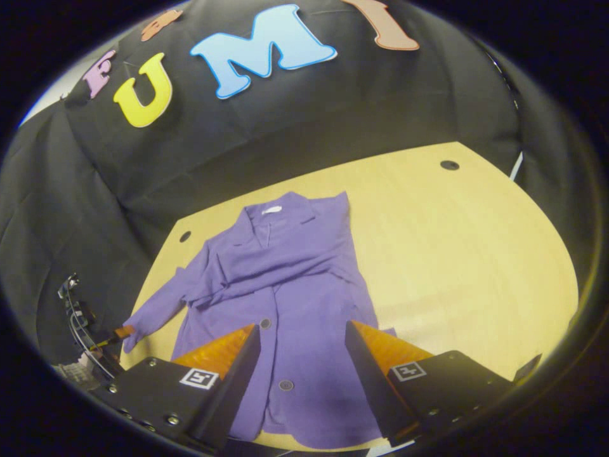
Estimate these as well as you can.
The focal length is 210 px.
[request] Measured from the camera, is the chest at (295, 256) farther than the point at (406, 134)?
(A) Yes (B) No
[reply] B
[request] Tell me if the light wooden table at (460, 254) is beyond 60cm from the camera.
(A) No (B) Yes
[reply] A
[request] Which has the lower depth value, the point at (420, 300) or the point at (180, 292)?
(A) the point at (180, 292) (B) the point at (420, 300)
[reply] B
[request] Need depth of the point at (401, 104) from the camera.
(A) 23.3cm (B) 41.9cm (C) 13.0cm
[reply] B
[request] So how far away from us is the point at (367, 186) in this picture?
(A) 48.4cm (B) 94.3cm (C) 24.8cm (D) 183.8cm
[reply] A
[request] Camera distance of the point at (344, 233)?
(A) 25.8cm (B) 37.2cm (C) 17.9cm
[reply] B
